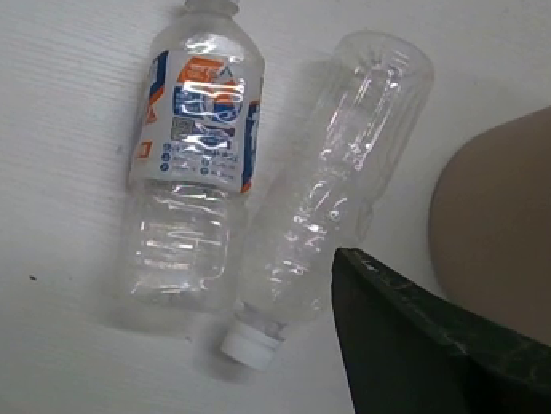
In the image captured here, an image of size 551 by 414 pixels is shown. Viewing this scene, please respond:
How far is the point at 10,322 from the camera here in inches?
13.71

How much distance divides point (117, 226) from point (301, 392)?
0.157 meters

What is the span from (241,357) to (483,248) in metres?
0.155

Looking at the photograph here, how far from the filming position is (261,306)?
0.363 meters

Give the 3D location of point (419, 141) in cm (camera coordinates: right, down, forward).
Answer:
(9.7, -4.5, 44.9)

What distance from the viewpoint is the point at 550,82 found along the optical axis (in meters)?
0.489

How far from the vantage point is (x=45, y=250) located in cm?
35.8

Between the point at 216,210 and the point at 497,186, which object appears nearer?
the point at 216,210

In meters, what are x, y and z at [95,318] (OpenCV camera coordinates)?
(-0.108, 0.067, 0.365)

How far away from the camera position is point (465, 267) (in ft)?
1.340

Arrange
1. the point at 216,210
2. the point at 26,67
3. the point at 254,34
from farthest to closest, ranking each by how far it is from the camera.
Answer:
the point at 254,34 > the point at 26,67 > the point at 216,210

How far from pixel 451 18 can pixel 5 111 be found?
31.4 cm

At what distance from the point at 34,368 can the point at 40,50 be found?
19.1cm

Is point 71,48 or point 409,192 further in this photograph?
point 409,192

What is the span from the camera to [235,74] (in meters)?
0.337

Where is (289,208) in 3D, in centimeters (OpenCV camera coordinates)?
(0.7, 0.1, 36.3)

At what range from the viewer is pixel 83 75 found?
37.2 cm

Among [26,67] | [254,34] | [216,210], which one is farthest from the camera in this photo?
[254,34]

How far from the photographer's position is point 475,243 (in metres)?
0.396

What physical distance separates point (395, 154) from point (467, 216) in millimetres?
63

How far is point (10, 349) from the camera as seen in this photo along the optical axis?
34.7 centimetres

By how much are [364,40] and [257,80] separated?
0.244ft

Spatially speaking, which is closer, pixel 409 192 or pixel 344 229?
pixel 344 229
